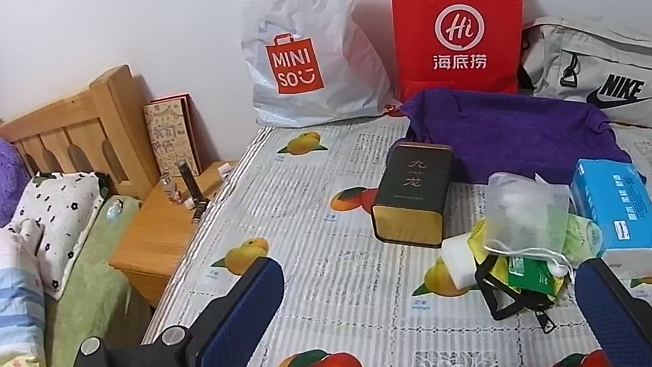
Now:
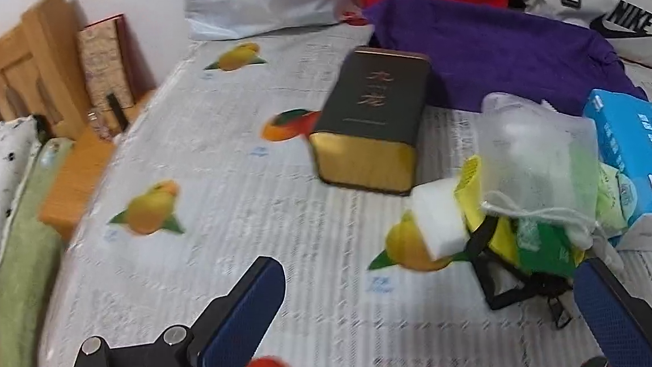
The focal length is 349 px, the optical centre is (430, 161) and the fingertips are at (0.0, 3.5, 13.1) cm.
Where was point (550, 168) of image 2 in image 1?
[534, 222]
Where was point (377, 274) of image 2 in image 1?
[418, 298]
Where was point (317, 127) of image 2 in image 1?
[375, 202]
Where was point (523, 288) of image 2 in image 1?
[515, 303]
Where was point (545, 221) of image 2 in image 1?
[529, 257]
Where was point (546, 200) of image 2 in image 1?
[530, 243]
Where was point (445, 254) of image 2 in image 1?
[465, 285]
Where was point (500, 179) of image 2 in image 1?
[498, 231]
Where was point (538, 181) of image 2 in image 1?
[524, 231]
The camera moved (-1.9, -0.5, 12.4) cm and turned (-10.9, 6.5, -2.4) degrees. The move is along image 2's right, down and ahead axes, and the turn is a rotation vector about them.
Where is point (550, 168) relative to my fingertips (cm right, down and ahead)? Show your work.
Same point in image 1: (534, 222)
Lens distortion: small
With the camera's turn undone = (534, 222) rotated by (10.9, -6.5, 2.4) degrees = (490, 158)
Shift in x = 490 - 550 = -60 px
Pixels from centre = 490 - 430 = 60 px
Depth = (focal length × move right - pixels from centre × move ahead) / shift = (349 × (-1.9) - 60 × 12.4) / (-60) = (-663.1 - 744) / (-60) = -1407.1 / (-60) = 23.5 cm
Right of the camera ≈ 8.4 cm
Down from the camera ≈ 0.5 cm
Offset = (right, down, depth) - fingertips = (8.4, 0.5, 23.5) - (0.0, 3.5, 13.1) = (8.4, -3.0, 10.4) cm
Would closing now pinch that exact spot? no
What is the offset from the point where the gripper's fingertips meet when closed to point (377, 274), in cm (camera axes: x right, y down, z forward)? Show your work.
Same point in image 1: (418, 298)
Lens distortion: too large to triangulate
Estimated depth ≈ 23.4 cm
Right of the camera ≈ -3.7 cm
Down from the camera ≈ 8.0 cm
Offset = (right, down, depth) - fingertips = (-3.7, 8.0, 23.4) - (0.0, 3.5, 13.1) = (-3.7, 4.5, 10.3) cm
Would closing now pinch that exact spot? no
